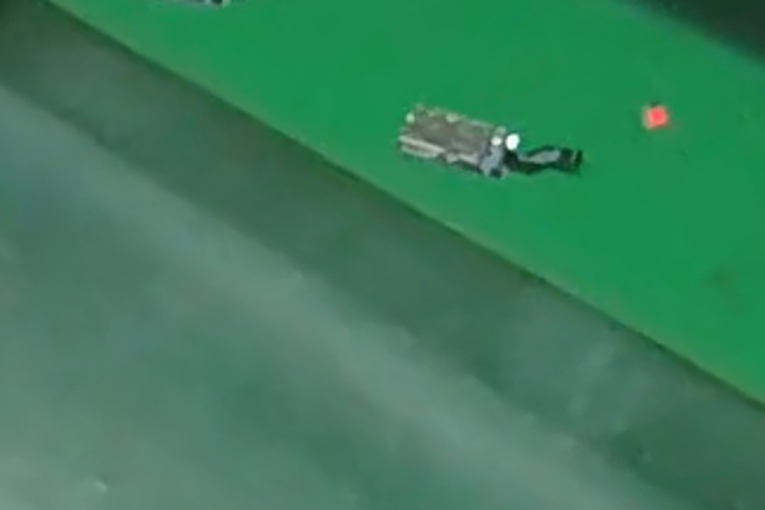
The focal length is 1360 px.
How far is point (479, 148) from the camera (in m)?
0.458
